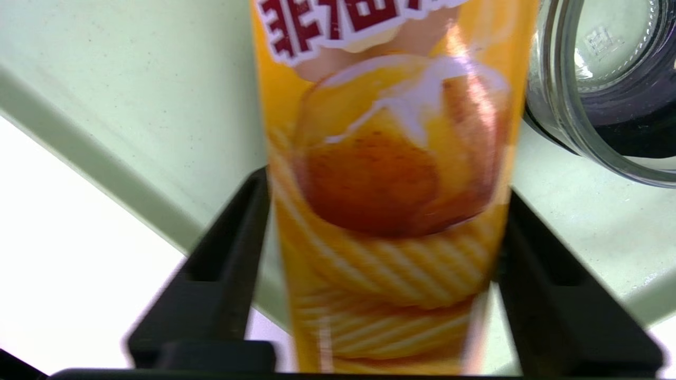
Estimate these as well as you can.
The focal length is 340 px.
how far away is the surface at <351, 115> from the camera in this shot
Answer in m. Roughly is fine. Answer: The surface at <351, 115> sits about 0.07 m away.
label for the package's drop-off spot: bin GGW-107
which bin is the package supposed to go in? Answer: bin GGW-107
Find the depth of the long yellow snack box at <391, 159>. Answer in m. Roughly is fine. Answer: Around 0.07 m.
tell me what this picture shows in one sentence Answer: a black gripper is around a yellow-orange package with food pictures on it, above a pale green surface with a clear glass container nearby.
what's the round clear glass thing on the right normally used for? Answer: a glass container like that is normally used for holding drinks, food or other small things.
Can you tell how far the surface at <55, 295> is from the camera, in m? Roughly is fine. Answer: 0.17 m or so.
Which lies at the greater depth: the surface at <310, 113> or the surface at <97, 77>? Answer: The surface at <97, 77>, it's more distant.
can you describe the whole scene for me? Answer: a yellow-orange package with a glossy, golden food picture and white-outlined red characters sits between two black gripper fingers. behind it is a pale greenish surface with a raised-looking edge, and a round clear glass container is at the upper right. the area at the lower left is bright white.
